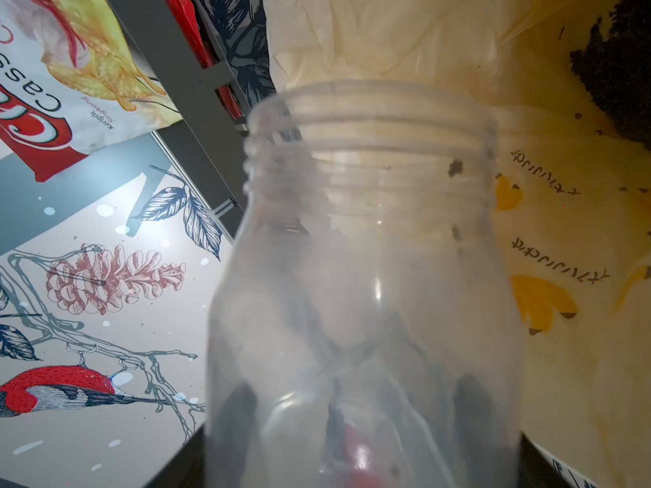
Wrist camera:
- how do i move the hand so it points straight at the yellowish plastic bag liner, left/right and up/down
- 21.4 cm right / 0.1 cm up.
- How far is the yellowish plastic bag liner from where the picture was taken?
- 21.8 cm.
